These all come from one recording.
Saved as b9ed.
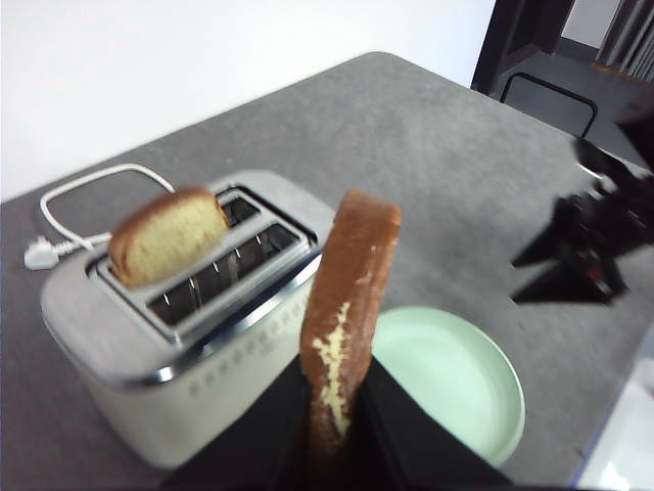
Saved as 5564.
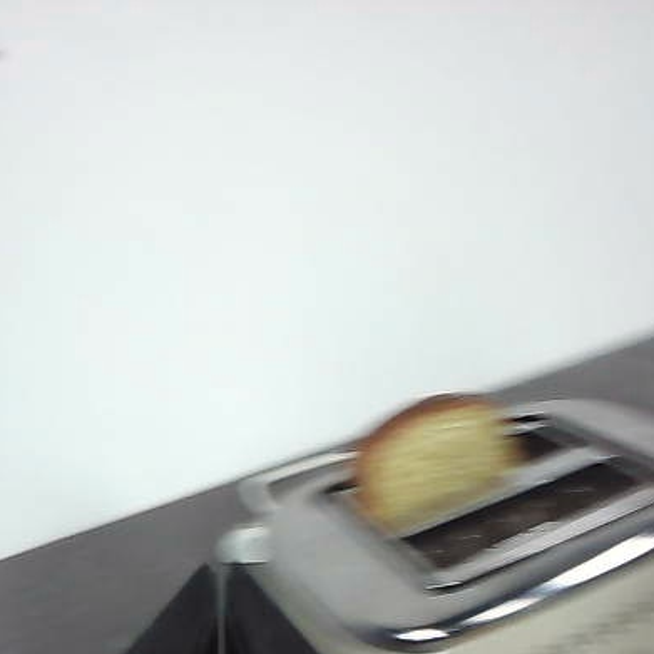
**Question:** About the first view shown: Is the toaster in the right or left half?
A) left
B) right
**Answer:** A

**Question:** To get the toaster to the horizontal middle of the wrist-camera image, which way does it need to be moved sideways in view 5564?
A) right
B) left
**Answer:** B

